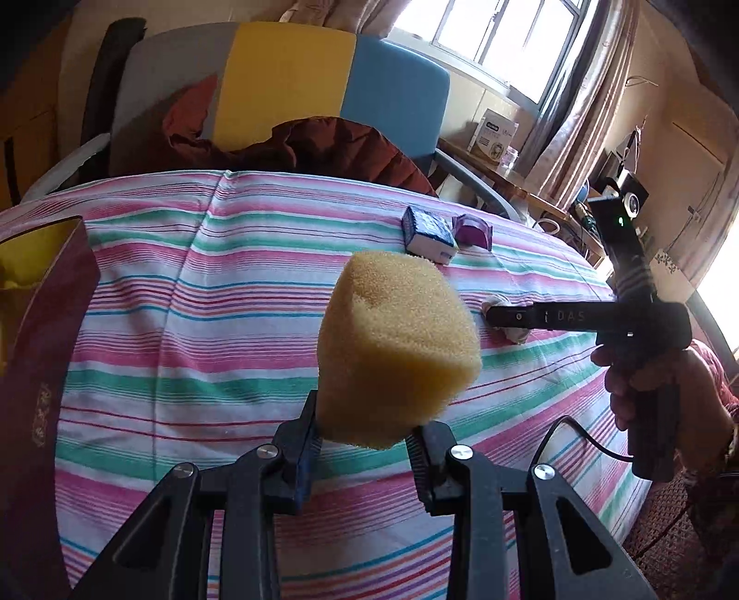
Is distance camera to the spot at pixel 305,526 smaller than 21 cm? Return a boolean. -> True
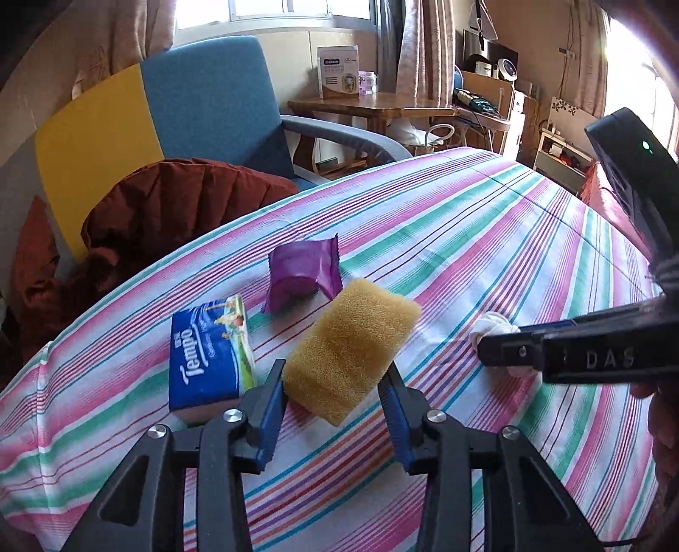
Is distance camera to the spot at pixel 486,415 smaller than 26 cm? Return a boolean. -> True
